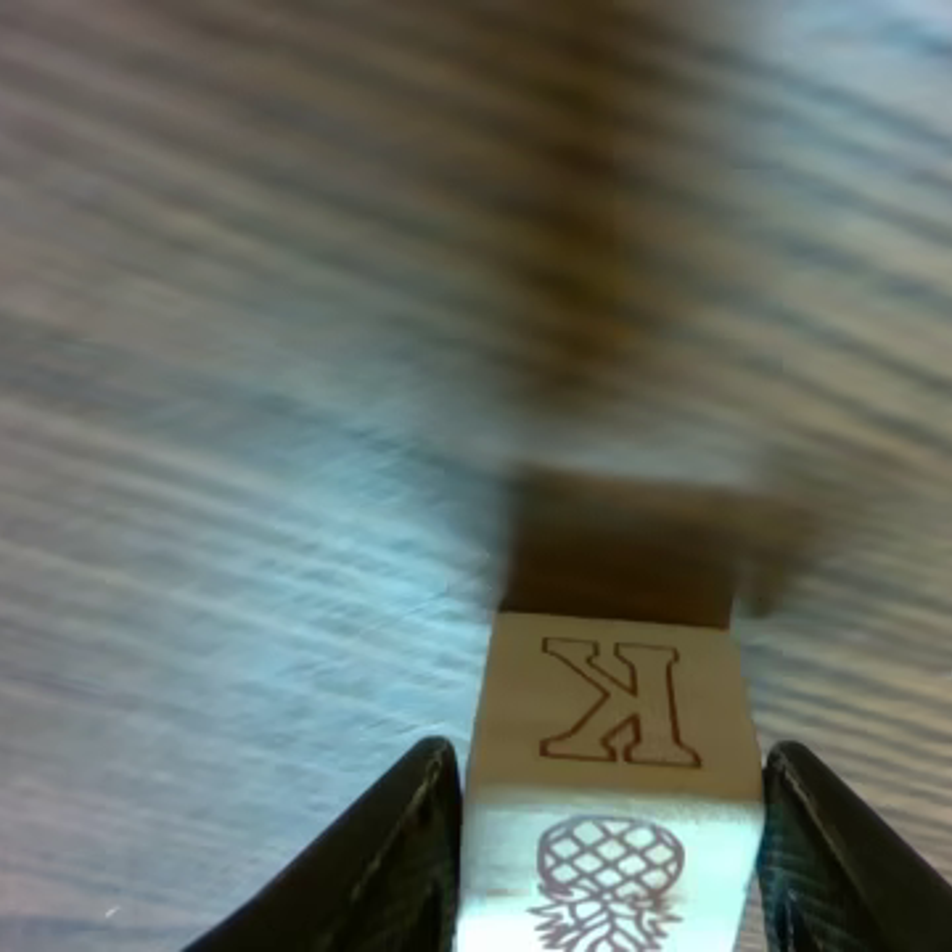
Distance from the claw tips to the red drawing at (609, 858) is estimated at 1 cm.
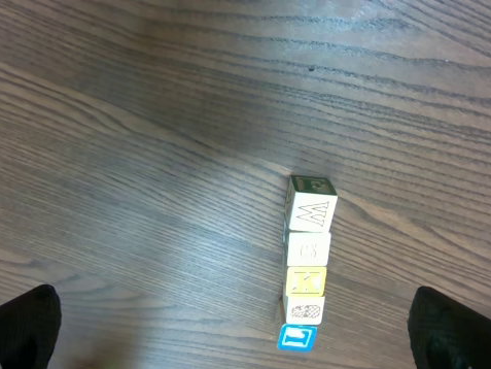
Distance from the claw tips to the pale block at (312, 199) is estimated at 15 cm.
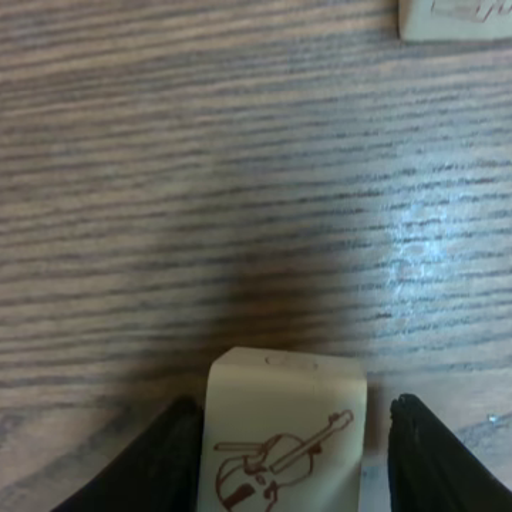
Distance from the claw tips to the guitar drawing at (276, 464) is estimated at 1 cm.
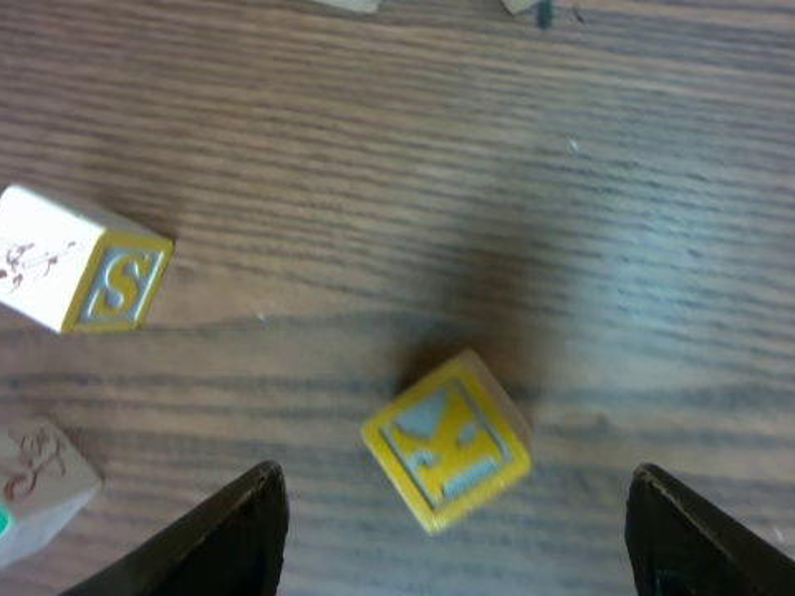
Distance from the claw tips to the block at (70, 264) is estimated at 11 cm.
